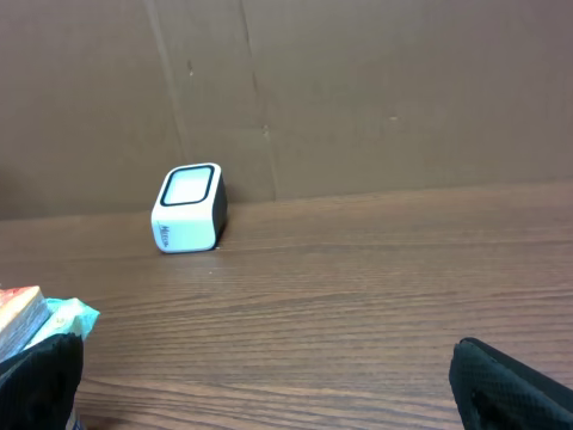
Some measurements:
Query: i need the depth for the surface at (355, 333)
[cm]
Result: 35
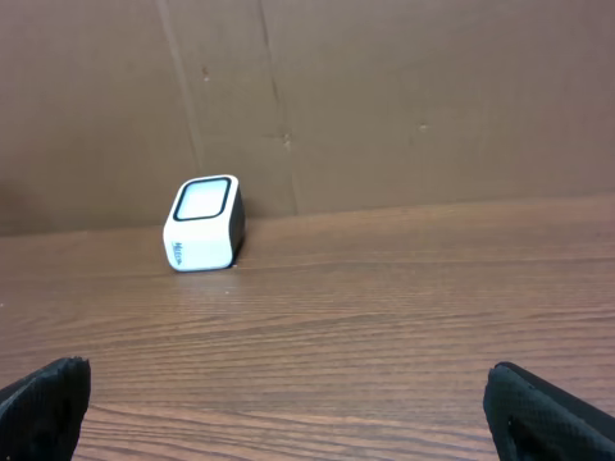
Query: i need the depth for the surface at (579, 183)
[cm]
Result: 56
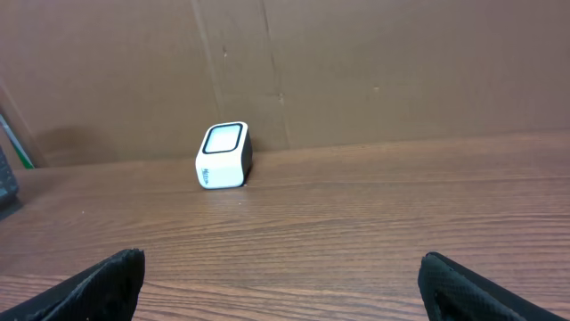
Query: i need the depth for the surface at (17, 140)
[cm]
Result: 86
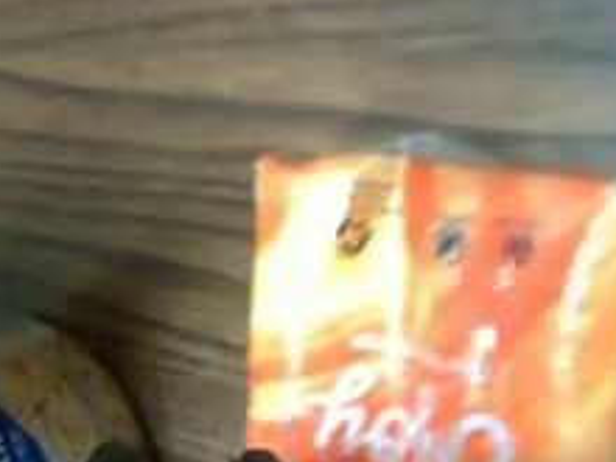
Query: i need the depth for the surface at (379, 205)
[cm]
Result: 12
